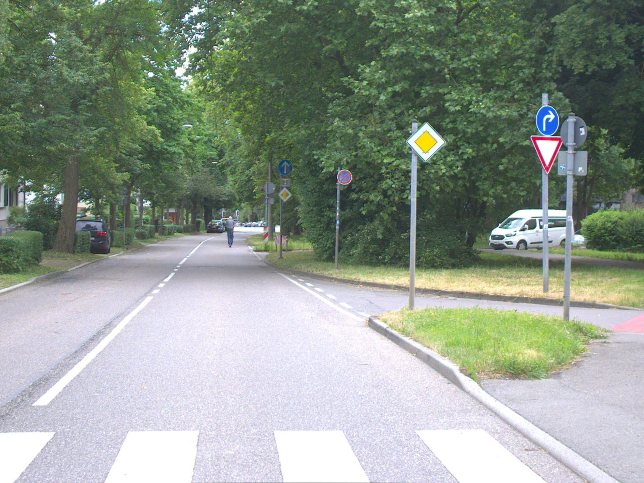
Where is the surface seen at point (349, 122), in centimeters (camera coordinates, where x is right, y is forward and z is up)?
(79, 3919, 335)

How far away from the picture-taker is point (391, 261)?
4096cm

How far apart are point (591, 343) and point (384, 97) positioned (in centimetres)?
2362

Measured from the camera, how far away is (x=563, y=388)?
12.4 m

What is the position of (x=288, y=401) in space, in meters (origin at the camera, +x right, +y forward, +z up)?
(-0.28, 11.55, -1.33)

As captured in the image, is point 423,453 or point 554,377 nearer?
point 423,453

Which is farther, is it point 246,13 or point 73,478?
point 246,13

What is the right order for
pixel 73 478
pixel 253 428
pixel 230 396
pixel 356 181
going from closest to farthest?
pixel 73 478, pixel 253 428, pixel 230 396, pixel 356 181

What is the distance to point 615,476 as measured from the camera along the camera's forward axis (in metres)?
8.31

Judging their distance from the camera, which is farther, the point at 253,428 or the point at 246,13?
the point at 246,13

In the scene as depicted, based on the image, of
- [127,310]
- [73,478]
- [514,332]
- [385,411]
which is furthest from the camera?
[127,310]

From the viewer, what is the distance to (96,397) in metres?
11.8

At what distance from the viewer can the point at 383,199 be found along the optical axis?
40088 mm

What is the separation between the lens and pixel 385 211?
43.6 m

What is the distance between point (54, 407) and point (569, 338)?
6486mm

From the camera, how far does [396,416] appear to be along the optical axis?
10818 millimetres

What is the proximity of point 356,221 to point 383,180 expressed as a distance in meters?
3.75

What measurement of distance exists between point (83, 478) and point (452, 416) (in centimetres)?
362

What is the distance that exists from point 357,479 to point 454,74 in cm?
3244

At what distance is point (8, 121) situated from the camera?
121 feet

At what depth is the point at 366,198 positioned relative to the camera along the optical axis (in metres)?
43.5

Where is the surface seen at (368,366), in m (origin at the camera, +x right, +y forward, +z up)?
(0.48, 14.33, -1.29)

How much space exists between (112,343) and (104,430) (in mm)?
7059
